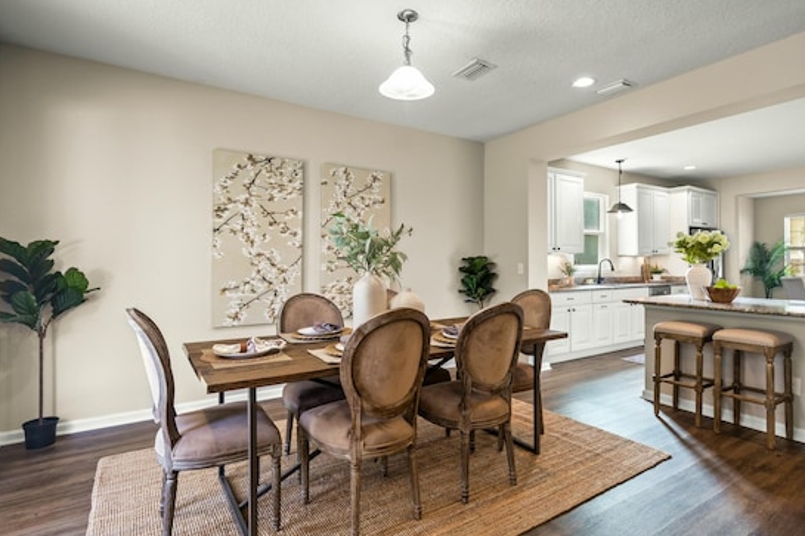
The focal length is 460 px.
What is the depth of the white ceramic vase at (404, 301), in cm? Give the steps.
Opposite edges: (389, 302), (424, 305)
Actual size ≈ 19.9 cm
Size in the image = √((424 - 389)² + (305 - 302)²) = 35 px
Depth = focal length · actual size / size in the image = 460 · 19.9 / 35 = 261.5 cm
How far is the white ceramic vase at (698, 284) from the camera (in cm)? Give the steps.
Opposite edges: (698, 264), (698, 300)
Actual size ≈ 31.8 cm
Size in the image = 300 - 264 = 36 px
Depth = focal length · actual size / size in the image = 460 · 31.8 / 36 = 406.3 cm
